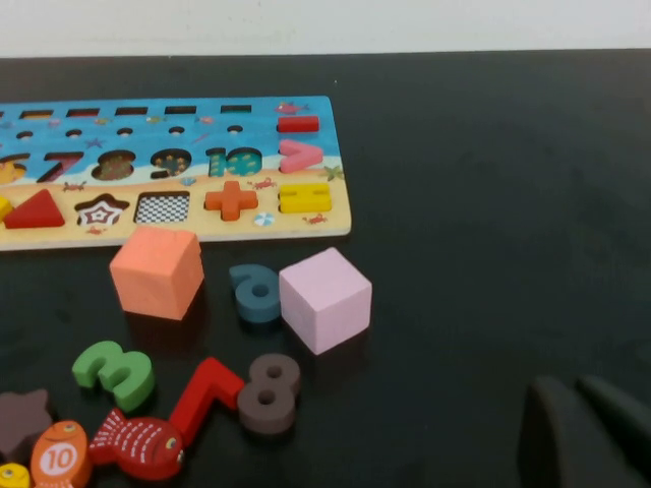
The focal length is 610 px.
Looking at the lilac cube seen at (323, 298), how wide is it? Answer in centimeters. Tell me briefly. To fit around the lilac cube seen at (323, 298), the fingers should spread 5.6 cm.
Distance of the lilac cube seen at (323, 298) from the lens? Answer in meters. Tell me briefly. From the lens, the lilac cube seen at (323, 298) is about 0.333 m away.
